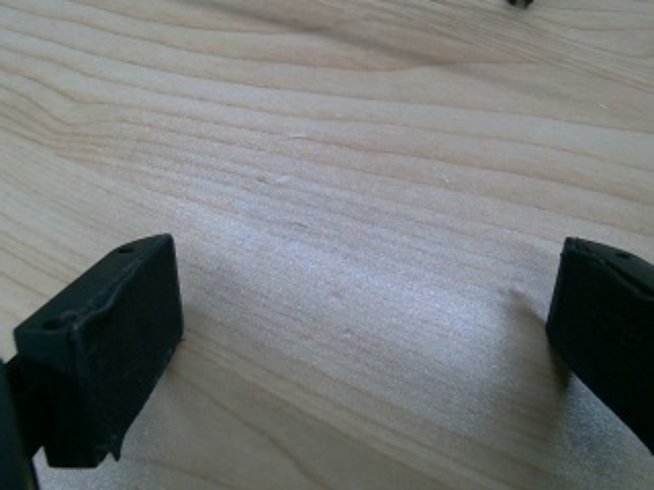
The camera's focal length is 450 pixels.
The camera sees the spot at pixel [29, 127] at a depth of 0.127m.
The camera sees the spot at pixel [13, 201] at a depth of 0.116m.
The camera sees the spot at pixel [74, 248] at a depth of 0.110m.
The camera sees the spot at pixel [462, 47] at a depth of 0.141m.
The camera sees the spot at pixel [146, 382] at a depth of 0.076m.
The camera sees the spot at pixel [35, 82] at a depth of 0.135m.
